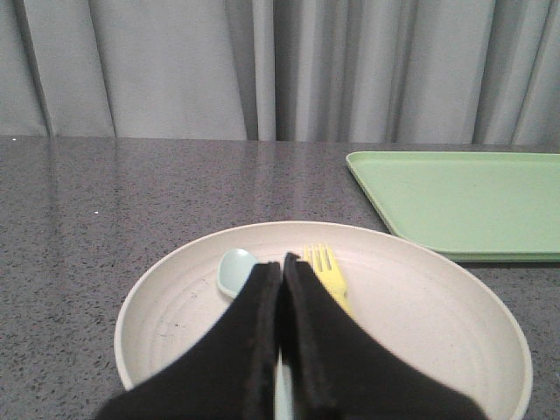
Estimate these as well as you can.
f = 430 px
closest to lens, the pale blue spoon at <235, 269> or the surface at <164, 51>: the pale blue spoon at <235, 269>
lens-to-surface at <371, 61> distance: 0.63 metres
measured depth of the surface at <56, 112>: 0.62 metres
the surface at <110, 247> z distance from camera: 0.33 metres
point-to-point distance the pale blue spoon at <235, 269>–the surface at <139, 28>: 0.44 metres
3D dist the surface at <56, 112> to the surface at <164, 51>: 0.18 metres
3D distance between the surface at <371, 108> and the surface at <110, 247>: 0.45 metres
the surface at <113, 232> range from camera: 0.35 metres
